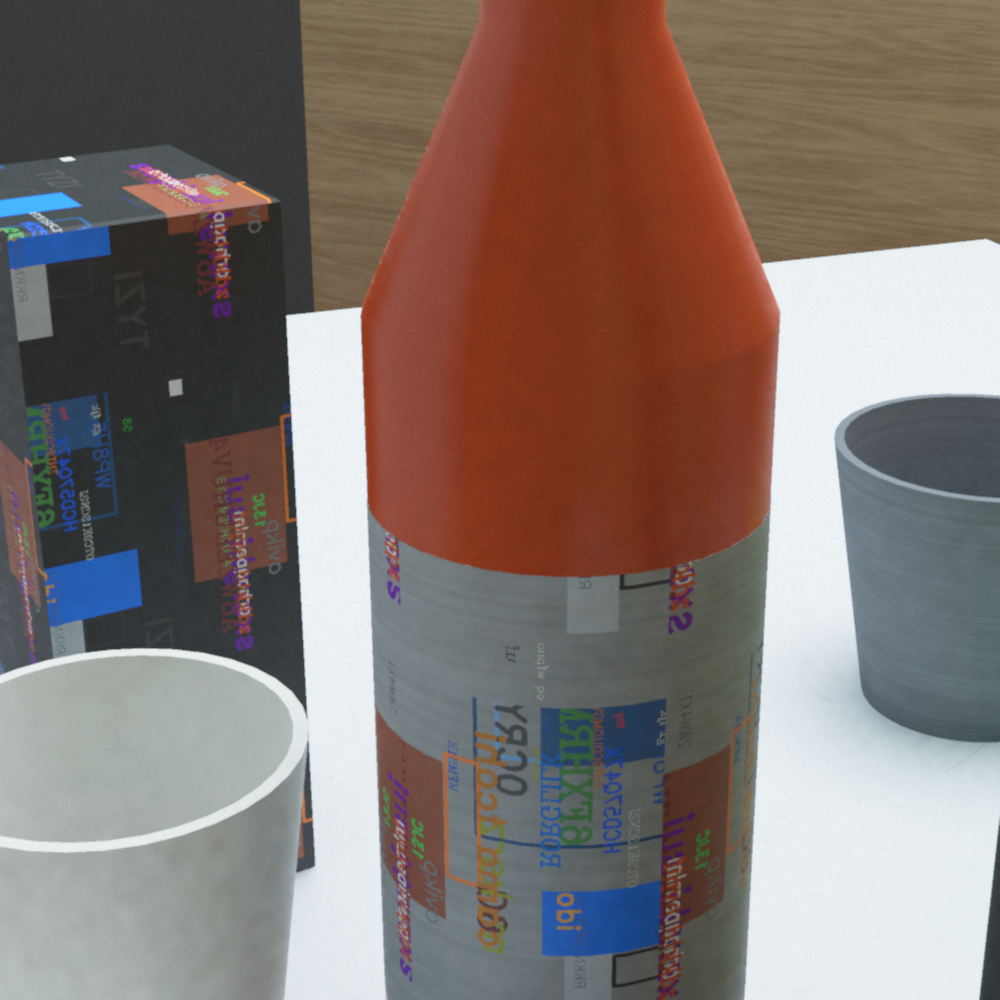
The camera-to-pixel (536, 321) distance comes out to 30.9 cm.
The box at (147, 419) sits 43.9 cm from the camera.
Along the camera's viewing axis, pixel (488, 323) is 31.1 cm out.
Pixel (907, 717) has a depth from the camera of 57.3 cm.
